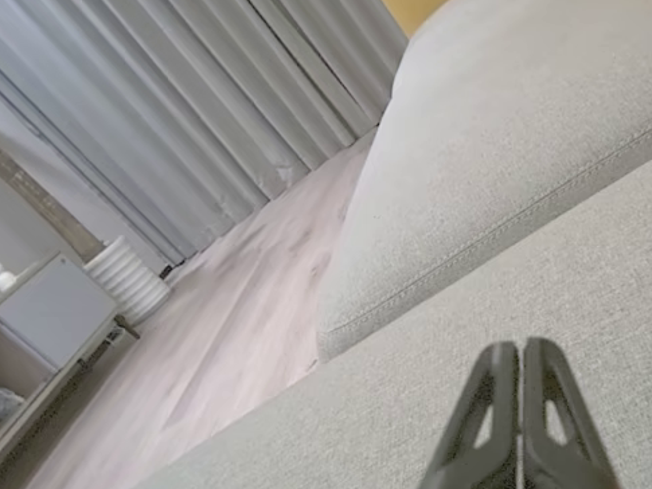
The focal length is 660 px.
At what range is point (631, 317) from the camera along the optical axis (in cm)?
24.5

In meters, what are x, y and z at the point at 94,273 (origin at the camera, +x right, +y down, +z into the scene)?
(-0.992, 0.142, 3.337)

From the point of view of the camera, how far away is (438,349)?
348 millimetres

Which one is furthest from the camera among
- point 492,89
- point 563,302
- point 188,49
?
point 188,49

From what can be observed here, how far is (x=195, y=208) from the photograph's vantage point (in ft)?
13.364

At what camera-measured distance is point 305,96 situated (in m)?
3.733

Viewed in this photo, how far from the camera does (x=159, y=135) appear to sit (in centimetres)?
394.8

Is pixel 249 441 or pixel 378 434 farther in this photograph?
pixel 249 441

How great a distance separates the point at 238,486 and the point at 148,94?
3.691 m

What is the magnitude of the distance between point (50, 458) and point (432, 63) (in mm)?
1942

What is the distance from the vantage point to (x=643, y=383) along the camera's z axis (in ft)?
0.693

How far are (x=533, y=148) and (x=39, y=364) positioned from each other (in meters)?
2.529

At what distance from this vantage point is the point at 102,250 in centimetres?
351.3

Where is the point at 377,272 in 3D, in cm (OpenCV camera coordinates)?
(4.8, 2.6, 64.1)

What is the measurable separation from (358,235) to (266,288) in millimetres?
1701

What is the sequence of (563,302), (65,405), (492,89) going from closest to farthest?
(563,302), (492,89), (65,405)

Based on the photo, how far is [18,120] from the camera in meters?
4.001

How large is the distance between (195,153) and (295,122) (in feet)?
1.869

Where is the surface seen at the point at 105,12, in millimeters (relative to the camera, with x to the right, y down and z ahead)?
(-1026, -1117, 3745)

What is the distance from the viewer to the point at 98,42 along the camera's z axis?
3809 millimetres

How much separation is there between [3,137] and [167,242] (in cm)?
90.4

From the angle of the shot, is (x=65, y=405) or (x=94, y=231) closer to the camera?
(x=65, y=405)
